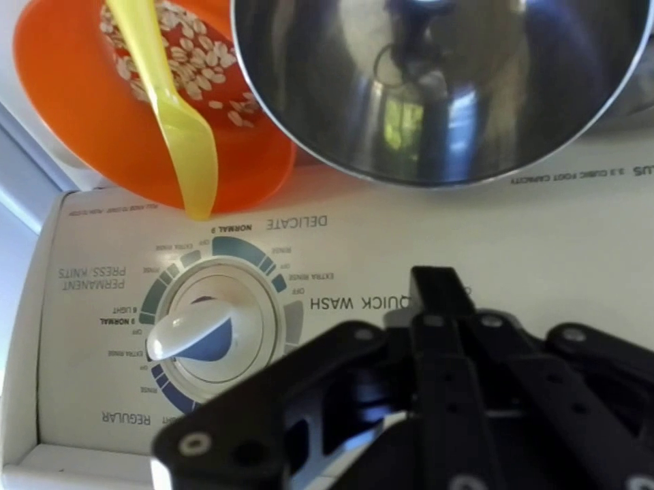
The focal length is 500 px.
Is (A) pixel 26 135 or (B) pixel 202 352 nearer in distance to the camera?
(B) pixel 202 352

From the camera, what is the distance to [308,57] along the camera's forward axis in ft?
0.573

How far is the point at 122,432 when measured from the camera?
26.7cm

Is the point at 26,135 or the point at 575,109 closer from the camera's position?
the point at 575,109

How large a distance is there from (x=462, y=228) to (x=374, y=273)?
0.043 metres

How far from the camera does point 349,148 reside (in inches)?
7.62

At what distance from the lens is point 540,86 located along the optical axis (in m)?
0.164

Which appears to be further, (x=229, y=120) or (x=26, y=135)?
(x=26, y=135)

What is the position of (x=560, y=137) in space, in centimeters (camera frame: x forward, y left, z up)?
(16.8, -7.9, 3.7)

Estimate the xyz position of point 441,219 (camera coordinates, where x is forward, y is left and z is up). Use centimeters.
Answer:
(21.9, -5.1, 1.1)

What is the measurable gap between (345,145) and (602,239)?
0.355 ft

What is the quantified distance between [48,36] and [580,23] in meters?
0.199

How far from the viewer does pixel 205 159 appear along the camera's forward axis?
0.741 feet

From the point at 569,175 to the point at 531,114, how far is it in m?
0.048

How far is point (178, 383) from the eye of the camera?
10.05 inches

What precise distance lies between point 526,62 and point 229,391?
0.139 m

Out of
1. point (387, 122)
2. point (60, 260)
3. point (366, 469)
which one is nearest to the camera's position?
point (366, 469)

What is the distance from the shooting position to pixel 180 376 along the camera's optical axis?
10.07 inches

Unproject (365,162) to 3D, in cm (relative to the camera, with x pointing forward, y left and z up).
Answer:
(19.7, -1.5, 3.3)

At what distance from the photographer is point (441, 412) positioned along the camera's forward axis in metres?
0.085

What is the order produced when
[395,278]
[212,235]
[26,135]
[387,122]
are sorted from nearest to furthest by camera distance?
[387,122], [395,278], [212,235], [26,135]

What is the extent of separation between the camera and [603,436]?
78mm
